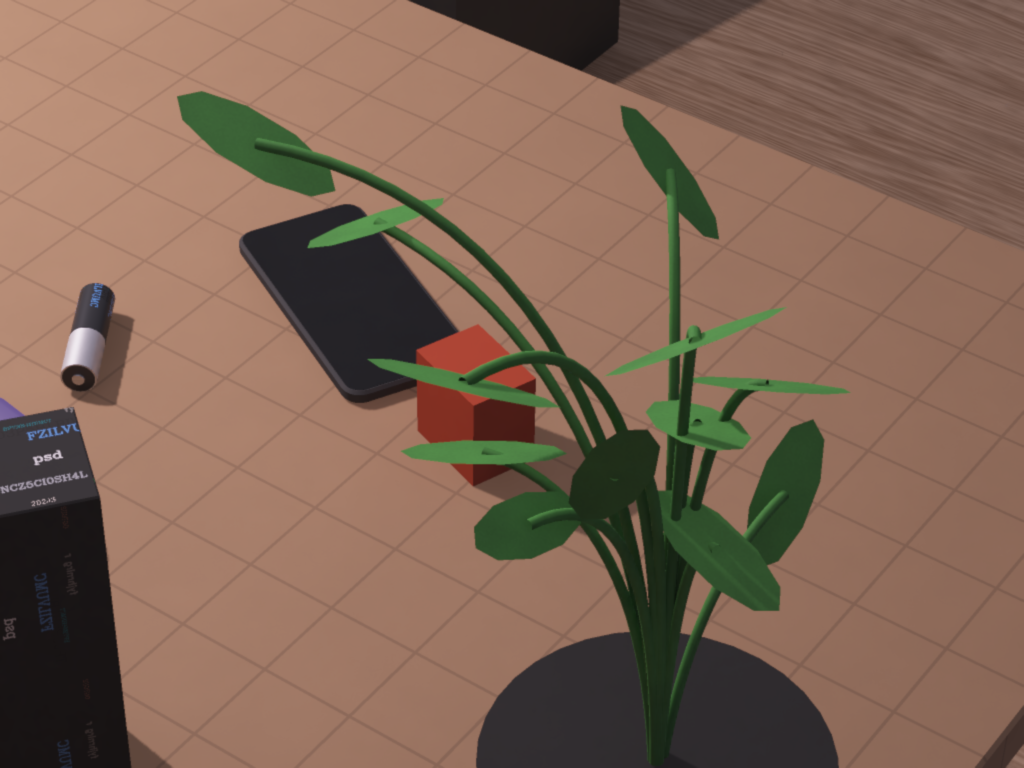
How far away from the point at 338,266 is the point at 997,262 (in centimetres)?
34.7

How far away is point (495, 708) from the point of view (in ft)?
3.43

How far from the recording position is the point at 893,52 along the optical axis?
303.9 centimetres

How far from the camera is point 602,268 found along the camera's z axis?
1450mm

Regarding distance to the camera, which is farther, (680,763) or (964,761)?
(964,761)

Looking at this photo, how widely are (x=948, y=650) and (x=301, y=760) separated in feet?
0.97

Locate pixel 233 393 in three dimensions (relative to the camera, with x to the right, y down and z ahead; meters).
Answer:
(-0.138, 0.005, 1.370)

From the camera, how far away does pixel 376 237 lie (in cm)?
145.4

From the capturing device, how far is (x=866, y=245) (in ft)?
4.82

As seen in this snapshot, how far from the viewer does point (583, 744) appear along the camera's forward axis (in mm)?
1032

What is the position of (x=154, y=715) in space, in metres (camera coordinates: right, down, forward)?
(-0.156, 0.145, 1.205)

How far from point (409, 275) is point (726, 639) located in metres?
0.29

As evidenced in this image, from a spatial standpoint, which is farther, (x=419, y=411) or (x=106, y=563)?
(x=419, y=411)

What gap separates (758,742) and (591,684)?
0.224ft

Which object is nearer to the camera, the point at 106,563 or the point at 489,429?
the point at 106,563

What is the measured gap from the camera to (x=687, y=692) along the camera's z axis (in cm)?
105.3

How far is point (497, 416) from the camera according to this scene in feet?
4.27
